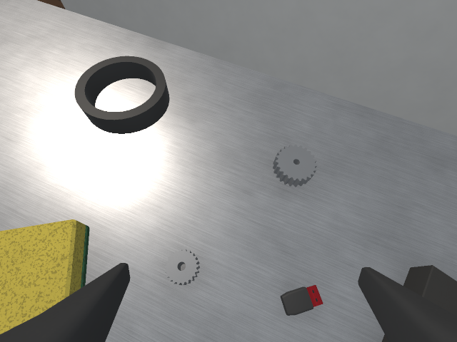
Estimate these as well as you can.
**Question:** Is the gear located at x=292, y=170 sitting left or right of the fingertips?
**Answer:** right

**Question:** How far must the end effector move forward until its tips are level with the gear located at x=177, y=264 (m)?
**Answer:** 0.073 metres

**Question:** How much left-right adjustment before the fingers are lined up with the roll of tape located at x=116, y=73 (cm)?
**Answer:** 14.1 centimetres left

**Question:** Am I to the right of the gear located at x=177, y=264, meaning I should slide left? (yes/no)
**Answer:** yes

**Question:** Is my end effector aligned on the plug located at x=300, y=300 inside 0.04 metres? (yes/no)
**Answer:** no

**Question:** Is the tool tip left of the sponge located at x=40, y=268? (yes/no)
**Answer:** no

